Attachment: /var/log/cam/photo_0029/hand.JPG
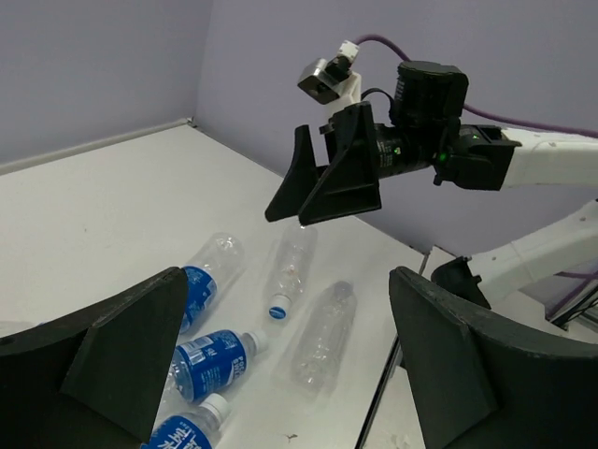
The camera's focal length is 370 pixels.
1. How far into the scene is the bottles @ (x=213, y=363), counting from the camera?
About 40.4 centimeters.
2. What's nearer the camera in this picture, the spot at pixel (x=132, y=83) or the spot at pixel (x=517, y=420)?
The spot at pixel (x=517, y=420).
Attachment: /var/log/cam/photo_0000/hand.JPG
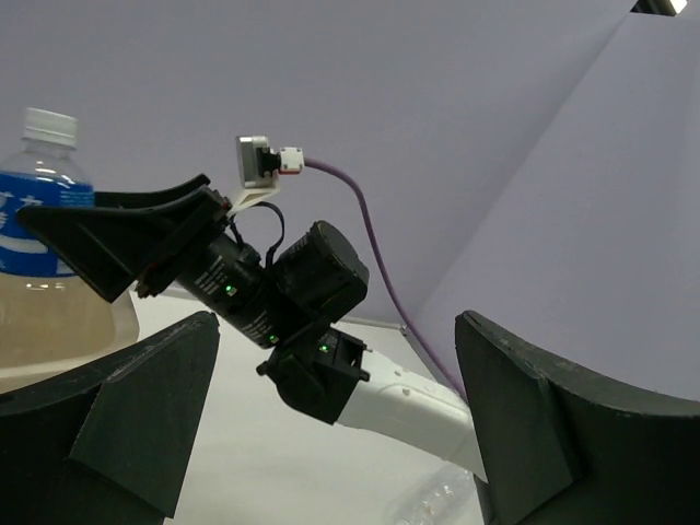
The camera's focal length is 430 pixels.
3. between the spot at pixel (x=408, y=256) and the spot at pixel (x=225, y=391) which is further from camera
The spot at pixel (x=408, y=256).
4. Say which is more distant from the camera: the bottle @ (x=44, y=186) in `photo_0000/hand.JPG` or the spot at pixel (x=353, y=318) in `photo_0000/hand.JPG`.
The spot at pixel (x=353, y=318) in `photo_0000/hand.JPG`.
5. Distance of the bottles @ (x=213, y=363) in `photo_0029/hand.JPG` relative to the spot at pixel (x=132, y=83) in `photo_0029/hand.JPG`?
About 66.4 centimeters.
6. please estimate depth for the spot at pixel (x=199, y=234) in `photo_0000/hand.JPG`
About 31.7 centimeters.
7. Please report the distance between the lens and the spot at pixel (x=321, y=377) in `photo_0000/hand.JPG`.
About 36.7 centimeters.
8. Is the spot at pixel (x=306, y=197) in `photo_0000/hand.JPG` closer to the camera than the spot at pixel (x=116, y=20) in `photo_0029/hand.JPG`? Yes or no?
No.
